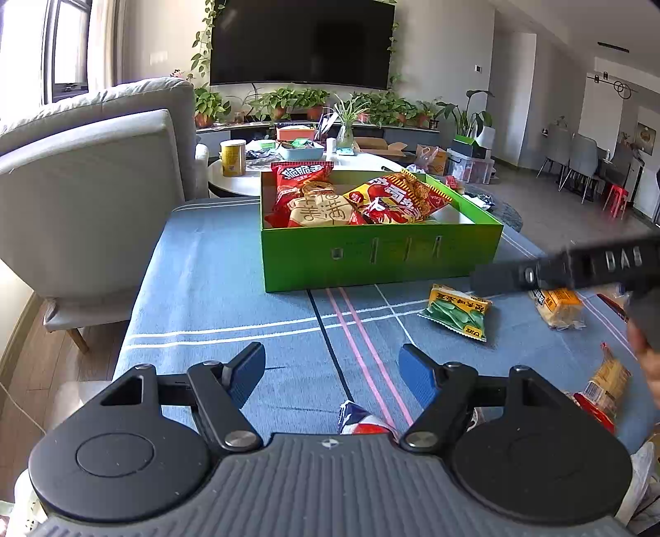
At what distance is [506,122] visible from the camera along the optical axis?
11.339ft

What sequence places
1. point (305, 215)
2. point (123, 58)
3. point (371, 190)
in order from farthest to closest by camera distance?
point (123, 58)
point (371, 190)
point (305, 215)

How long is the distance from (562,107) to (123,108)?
5.450m

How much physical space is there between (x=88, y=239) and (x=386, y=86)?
9.180ft

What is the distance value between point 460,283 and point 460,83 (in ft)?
11.146

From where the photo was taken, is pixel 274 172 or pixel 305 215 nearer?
pixel 305 215

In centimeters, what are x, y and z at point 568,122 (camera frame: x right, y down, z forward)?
(391.5, -255.5, 345.1)

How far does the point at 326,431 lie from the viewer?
0.185m

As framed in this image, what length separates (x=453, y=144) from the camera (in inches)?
102.21

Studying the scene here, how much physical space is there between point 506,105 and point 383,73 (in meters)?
2.176

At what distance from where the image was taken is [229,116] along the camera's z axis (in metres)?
2.133

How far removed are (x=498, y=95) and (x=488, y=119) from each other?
2.913 ft

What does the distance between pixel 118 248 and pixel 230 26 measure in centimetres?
221.6

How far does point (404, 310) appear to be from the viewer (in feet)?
0.960

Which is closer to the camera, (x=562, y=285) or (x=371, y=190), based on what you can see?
(x=562, y=285)

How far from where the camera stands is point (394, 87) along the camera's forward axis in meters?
2.511

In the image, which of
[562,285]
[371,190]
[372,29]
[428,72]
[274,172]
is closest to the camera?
[562,285]

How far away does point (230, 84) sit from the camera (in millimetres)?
2038

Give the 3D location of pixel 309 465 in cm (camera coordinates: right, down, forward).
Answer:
(-0.4, 3.4, 4.9)

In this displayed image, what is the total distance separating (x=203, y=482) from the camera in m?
0.045

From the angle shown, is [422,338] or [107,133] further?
[107,133]

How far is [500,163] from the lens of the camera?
146.07 inches

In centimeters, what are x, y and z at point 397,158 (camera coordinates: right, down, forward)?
(54.0, -95.8, 232.0)
